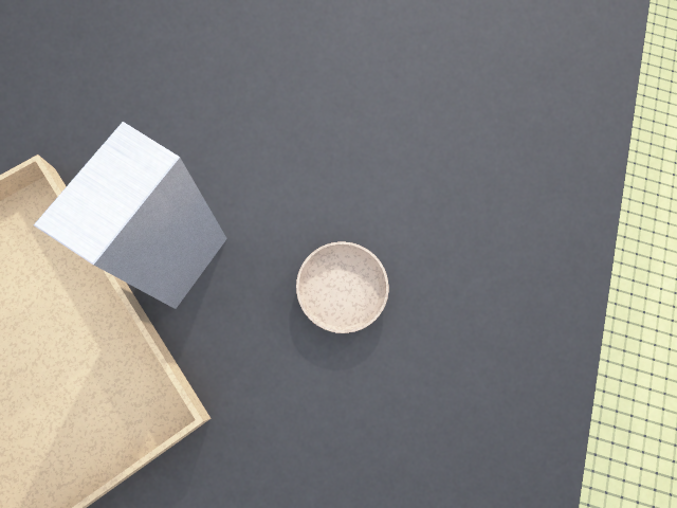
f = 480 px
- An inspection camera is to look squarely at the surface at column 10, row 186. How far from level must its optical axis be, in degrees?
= 0
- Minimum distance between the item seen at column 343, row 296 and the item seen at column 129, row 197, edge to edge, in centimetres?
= 7.4
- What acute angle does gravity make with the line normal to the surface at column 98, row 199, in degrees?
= 0
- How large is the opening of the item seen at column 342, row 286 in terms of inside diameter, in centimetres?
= 7.6
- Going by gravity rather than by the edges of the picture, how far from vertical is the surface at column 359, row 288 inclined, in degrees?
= 90
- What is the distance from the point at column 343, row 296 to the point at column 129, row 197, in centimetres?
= 21.0
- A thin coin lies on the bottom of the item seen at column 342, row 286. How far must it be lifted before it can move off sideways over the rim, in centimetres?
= 1.3
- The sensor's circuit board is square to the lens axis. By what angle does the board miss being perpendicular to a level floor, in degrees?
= 75
